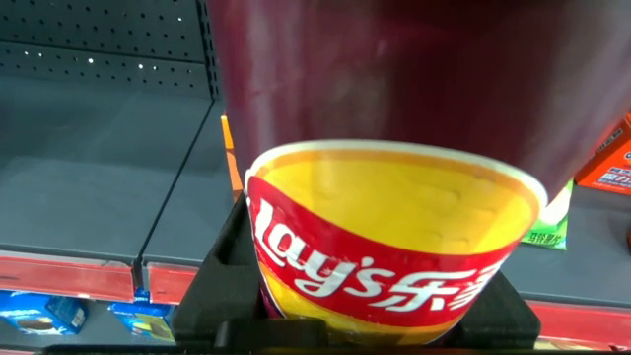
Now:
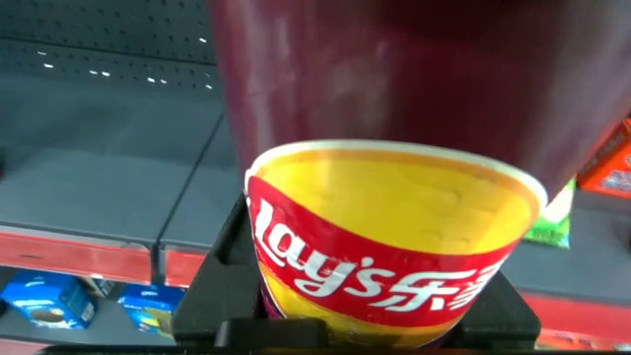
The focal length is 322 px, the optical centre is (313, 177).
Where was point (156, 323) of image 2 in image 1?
[148, 328]
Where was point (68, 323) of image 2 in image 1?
[58, 330]
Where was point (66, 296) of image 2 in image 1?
[53, 304]
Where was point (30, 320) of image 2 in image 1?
[17, 329]
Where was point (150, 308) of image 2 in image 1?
[141, 314]
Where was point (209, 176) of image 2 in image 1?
[194, 183]
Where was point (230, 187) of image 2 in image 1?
[216, 196]
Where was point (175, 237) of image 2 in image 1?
[158, 252]
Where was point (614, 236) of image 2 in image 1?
[613, 237]
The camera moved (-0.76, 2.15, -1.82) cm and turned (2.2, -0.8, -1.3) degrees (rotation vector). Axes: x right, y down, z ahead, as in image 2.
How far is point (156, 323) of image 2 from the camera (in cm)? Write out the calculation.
In image 1: (148, 328)
Lens distortion: small
Without the rotation = (148, 328) rotated by (-2.2, 0.8, 1.3) degrees = (147, 338)
Disparity in y = 338 - 323 = 15 px
Pixels from centre = 338 - 177 = 161 px
Depth = (focal length · move down - pixels from centre · move ahead) / disparity = (322 · 2.15 - 161 · (-1.82)) / 15 = (692.3 - (-293.02)) / 15 = 985.32 / 15 = 65.7 cm
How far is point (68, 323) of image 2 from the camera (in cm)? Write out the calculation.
In image 1: (58, 330)
Lens distortion: small
Without the rotation = (58, 330) rotated by (-2.2, 0.8, 1.3) degrees = (57, 338)
Disparity in y = 338 - 323 = 15 px
Pixels from centre = 338 - 177 = 161 px
Depth = (focal length · move down - pixels from centre · move ahead) / disparity = (322 · 2.15 - 161 · (-1.82)) / 15 = (692.3 - (-293.02)) / 15 = 985.32 / 15 = 65.7 cm
